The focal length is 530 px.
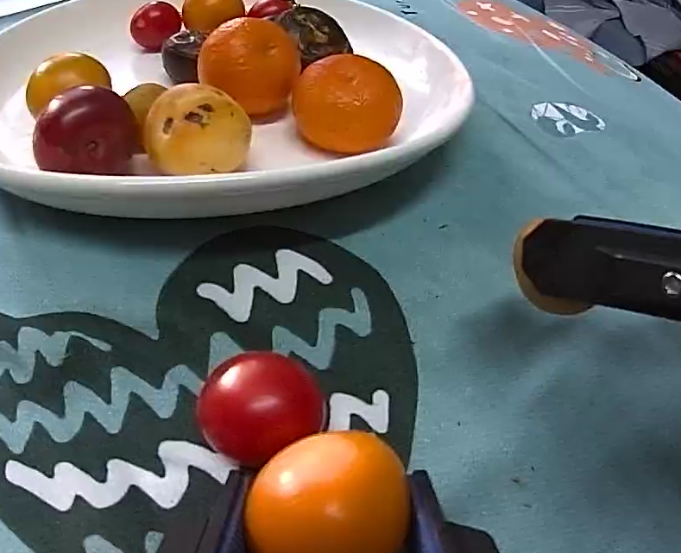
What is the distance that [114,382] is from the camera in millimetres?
137

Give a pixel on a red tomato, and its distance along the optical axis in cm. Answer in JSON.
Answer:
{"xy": [261, 406], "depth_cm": 11.7}

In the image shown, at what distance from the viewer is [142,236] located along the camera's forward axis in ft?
0.573

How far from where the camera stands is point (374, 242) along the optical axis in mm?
191

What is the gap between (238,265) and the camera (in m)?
0.173

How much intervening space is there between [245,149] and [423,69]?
0.443ft

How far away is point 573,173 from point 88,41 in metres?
0.283

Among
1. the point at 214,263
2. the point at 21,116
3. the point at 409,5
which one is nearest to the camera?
the point at 214,263

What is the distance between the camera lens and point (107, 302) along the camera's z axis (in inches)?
6.05

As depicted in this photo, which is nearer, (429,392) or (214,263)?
(429,392)

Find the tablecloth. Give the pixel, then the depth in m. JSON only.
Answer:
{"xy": [586, 406], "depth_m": 0.154}

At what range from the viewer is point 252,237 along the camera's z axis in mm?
184

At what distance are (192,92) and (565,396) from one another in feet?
0.525

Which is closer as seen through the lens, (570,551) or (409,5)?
(570,551)

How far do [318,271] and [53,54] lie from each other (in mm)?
220

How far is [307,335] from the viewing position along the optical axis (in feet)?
0.524

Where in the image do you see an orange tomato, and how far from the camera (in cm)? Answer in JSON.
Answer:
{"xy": [328, 517], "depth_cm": 9.2}

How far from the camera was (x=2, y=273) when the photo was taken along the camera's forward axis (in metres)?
0.154

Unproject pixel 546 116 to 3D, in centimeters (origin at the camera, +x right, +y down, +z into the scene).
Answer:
(11.4, -9.1, 27.1)

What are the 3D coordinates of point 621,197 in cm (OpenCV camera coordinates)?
(14.1, -4.4, 24.1)
